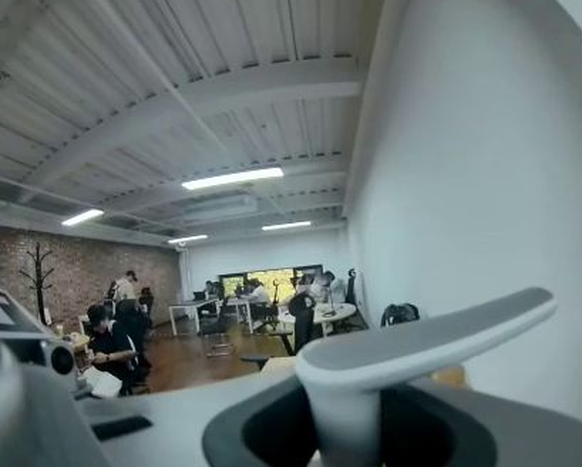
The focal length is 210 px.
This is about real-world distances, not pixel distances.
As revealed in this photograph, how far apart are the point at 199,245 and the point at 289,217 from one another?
229.6 centimetres

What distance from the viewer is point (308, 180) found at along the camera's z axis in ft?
13.13

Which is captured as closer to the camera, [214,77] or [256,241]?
[214,77]

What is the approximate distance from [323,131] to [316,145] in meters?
0.35

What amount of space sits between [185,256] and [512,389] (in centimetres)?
598.3

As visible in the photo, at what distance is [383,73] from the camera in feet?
4.04

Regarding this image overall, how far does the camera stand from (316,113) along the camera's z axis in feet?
7.55

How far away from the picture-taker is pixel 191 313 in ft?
18.77

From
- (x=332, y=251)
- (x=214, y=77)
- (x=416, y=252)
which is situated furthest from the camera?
(x=332, y=251)

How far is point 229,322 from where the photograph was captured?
5069mm

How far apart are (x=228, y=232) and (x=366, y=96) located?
420.3cm

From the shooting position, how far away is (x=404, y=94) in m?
1.00

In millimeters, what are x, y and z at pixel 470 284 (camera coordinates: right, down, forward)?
(641, 182, 583)

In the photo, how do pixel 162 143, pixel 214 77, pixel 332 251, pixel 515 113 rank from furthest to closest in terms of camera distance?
pixel 332 251, pixel 162 143, pixel 214 77, pixel 515 113

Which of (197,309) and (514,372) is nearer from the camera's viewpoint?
(514,372)

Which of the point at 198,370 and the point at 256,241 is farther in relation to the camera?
the point at 256,241

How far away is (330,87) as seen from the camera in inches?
61.28

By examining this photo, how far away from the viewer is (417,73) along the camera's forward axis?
800mm

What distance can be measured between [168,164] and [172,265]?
3455mm

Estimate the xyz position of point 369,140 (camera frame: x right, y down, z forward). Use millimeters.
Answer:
(745, -959, 1972)

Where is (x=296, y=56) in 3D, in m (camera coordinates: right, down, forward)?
(-0.036, -1.478, 1.555)

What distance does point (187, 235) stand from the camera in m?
5.29

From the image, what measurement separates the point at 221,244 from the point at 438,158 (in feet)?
16.43
